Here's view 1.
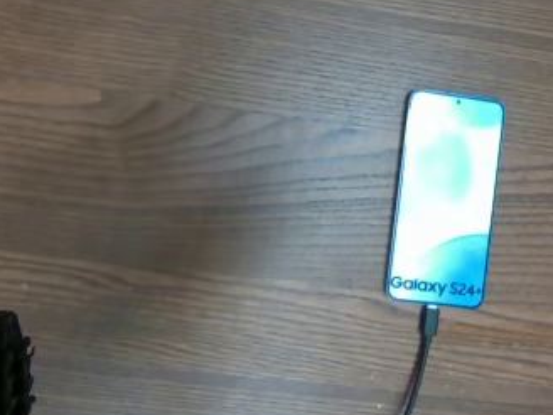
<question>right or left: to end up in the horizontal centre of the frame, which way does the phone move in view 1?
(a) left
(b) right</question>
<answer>a</answer>
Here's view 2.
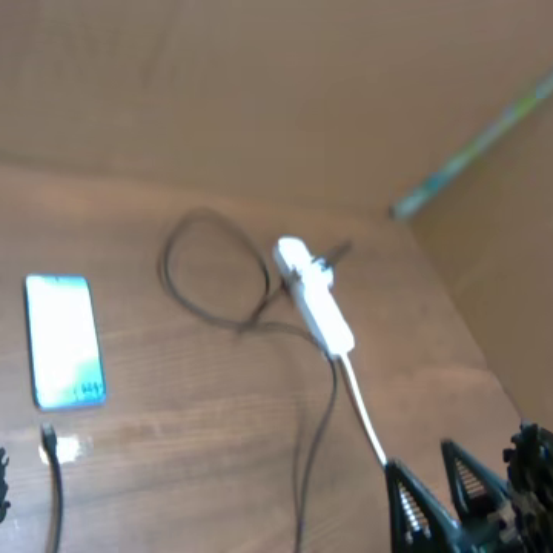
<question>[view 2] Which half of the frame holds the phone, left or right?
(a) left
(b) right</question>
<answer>a</answer>
